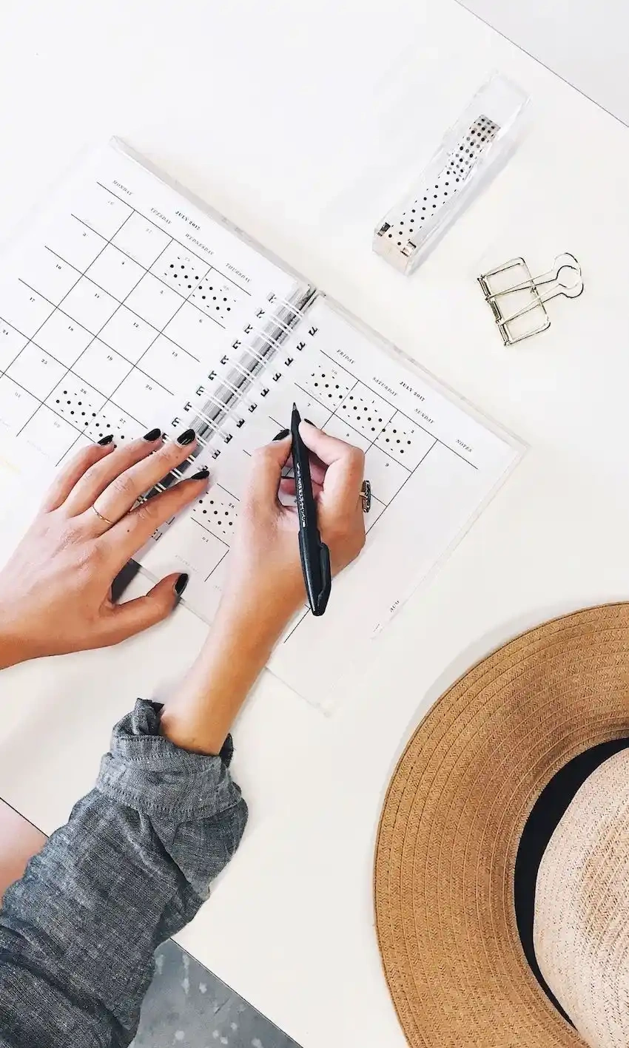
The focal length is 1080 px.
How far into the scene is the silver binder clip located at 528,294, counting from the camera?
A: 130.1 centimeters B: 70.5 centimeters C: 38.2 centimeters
B
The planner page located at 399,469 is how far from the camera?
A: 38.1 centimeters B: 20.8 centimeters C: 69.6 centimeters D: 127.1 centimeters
C
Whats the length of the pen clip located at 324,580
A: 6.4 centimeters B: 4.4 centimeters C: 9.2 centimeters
B
